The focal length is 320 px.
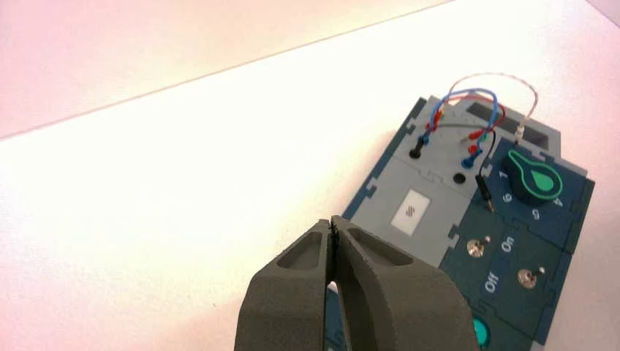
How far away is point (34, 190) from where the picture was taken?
0.450 metres

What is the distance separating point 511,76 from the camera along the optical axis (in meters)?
0.535

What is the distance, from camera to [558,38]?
0.577 m

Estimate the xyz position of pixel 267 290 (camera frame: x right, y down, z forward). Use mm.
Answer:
(-10, 28, 76)

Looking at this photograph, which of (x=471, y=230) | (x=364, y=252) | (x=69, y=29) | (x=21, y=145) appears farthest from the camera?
(x=21, y=145)

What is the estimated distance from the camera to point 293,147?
1.566 ft

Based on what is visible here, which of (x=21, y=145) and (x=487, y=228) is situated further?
(x=21, y=145)

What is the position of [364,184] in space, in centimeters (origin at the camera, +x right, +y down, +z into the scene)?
(6.2, 0.9, 35.7)

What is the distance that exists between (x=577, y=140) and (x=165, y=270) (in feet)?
2.043

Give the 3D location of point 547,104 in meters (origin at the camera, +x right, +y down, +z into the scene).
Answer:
(0.389, -0.118, 0.510)

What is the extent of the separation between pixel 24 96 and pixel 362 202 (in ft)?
1.651

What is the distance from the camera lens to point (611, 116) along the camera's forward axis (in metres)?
0.499

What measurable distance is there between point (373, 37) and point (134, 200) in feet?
1.588

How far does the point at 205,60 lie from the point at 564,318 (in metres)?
0.613

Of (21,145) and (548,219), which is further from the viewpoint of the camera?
(21,145)

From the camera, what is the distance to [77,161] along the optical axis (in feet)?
1.543

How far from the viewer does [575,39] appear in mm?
575

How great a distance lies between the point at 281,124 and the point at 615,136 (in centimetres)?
51.6

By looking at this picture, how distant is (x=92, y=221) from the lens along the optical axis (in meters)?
0.429

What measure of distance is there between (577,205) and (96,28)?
0.626 m

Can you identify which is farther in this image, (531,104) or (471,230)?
(531,104)

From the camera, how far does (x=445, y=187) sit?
35.7cm

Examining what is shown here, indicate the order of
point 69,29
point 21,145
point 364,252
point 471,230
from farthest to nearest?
point 21,145, point 69,29, point 471,230, point 364,252
